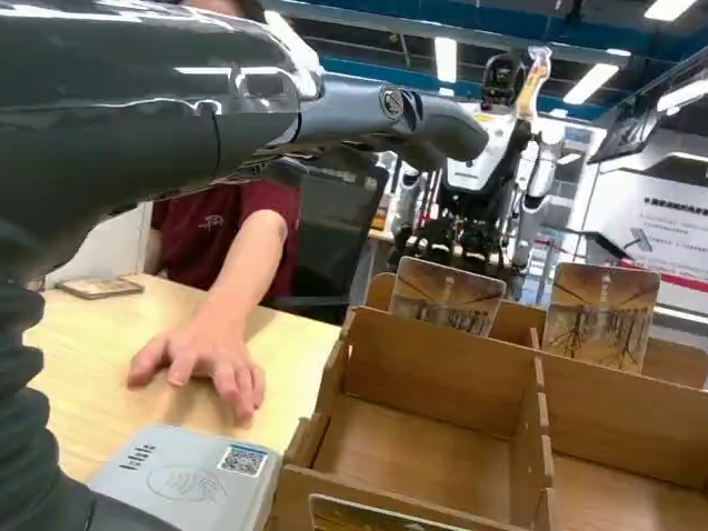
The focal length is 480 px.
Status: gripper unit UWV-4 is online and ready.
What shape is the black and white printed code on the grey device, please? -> The printed code is roughly square.
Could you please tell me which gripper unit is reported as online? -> The gripper unit reported as online is UWV-4.
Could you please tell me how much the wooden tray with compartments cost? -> Sorry, I can't tell its price.
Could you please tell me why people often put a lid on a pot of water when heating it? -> A lid keeps the heat in, so the water boils sooner.
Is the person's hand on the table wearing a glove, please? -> No, the hand on the table is bare.
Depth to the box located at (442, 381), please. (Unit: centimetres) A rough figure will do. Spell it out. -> Twenty-six centimetres.
